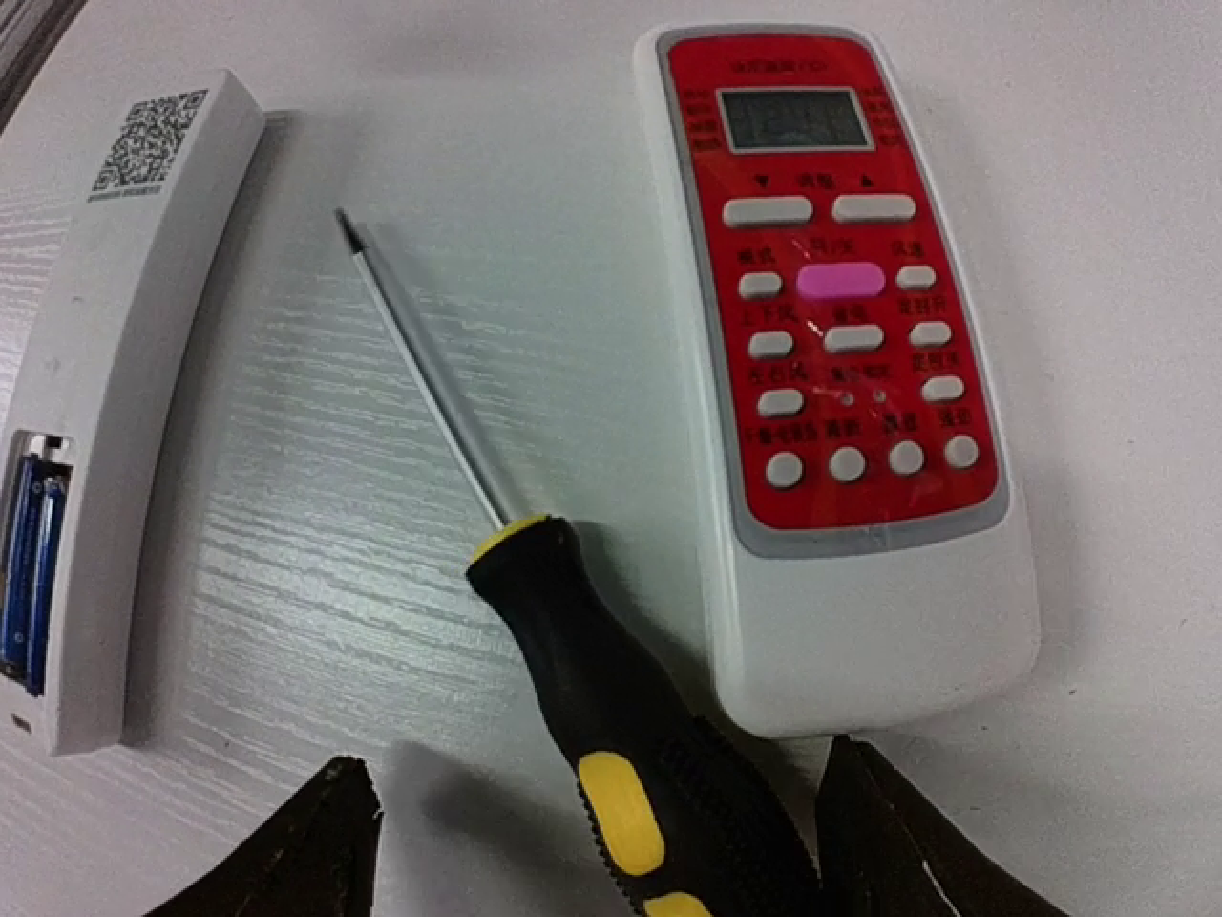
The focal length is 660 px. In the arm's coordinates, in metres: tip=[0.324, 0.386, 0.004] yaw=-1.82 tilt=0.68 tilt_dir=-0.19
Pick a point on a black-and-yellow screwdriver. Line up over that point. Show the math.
Black-and-yellow screwdriver: at (611, 746)
Spot straight below the gripper: (593, 794)
Error right in the image: about 0.004 m
Error up in the image: about 0.010 m
Image right, in the arm's axes = (cos(yaw), sin(yaw)) = (cos(-1.82), sin(-1.82)) = (-0.247, -0.969)
Image up, in the arm's axes = (-sin(yaw), cos(yaw)) = (0.969, -0.247)
Move = error right * image right + error up * image up = 0.004 * (-0.247, -0.969) + 0.010 * (0.969, -0.247) = (0.009, -0.006) m
New position = tip + move = (0.324, 0.386) + (0.009, -0.006) = (0.333, 0.380) m
Distance to move = sqrt(0.009^2 + (-0.006)^2) = 0.011 m
Lined up to begin with (within 0.02 m)? 0.011 < 0.02, so yes
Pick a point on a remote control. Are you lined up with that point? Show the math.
Remote control: at (123, 383)
Spot straight below the gripper: (593, 794)
Error right in the image: about -0.089 m
Error up in the image: about 0.068 m
Image right, in the arm's axes = (cos(yaw), sin(yaw)) = (cos(-1.82), sin(-1.82)) = (-0.247, -0.969)
Image up, in the arm's axes = (-sin(yaw), cos(yaw)) = (0.969, -0.247)
Move = error right * image right + error up * image up = -0.089 * (-0.247, -0.969) + 0.068 * (0.969, -0.247) = (0.088, 0.069) m
New position = tip + move = (0.324, 0.386) + (0.088, 0.069) = (0.412, 0.455) m
Distance to move = sqrt(0.088^2 + 0.069^2) = 0.112 m
Lined up (within 0.02 m)? 0.112 >= 0.02, so no
